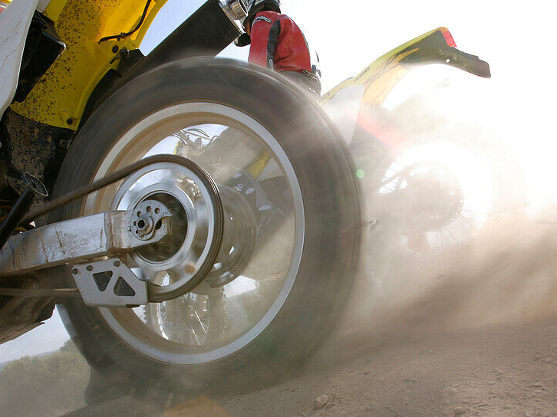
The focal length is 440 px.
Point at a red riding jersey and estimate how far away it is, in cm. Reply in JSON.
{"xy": [281, 46], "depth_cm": 155.7}
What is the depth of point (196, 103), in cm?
93.1
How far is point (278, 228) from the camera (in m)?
1.151
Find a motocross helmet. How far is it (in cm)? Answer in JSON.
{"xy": [255, 0], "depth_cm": 166.4}
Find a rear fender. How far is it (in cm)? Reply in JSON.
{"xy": [403, 61], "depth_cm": 161.8}
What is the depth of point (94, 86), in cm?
105.5
